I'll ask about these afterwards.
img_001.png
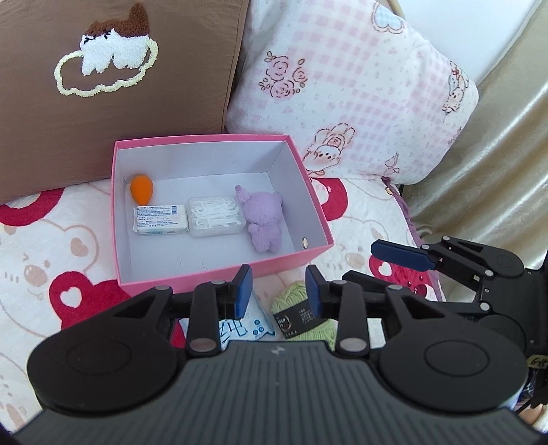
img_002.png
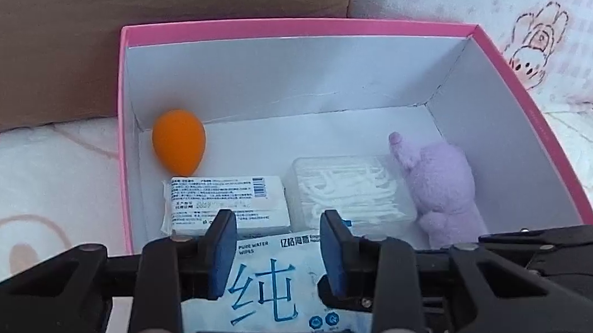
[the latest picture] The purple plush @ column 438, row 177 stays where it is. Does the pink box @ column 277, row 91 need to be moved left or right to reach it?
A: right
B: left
A
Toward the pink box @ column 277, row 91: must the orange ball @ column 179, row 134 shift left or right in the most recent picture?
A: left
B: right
B
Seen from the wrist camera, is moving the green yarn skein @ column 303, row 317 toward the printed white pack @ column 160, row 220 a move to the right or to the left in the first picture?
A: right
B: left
B
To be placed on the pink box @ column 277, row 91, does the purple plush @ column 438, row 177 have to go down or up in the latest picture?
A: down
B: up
B
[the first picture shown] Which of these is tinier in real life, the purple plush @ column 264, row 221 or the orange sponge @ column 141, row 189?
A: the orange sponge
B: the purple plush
A
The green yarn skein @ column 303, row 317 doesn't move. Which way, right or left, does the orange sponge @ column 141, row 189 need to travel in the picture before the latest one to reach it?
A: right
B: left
A
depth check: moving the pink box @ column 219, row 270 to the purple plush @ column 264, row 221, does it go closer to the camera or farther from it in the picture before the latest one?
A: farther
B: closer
A
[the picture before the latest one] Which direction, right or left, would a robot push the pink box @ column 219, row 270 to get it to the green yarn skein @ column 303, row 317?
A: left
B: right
B
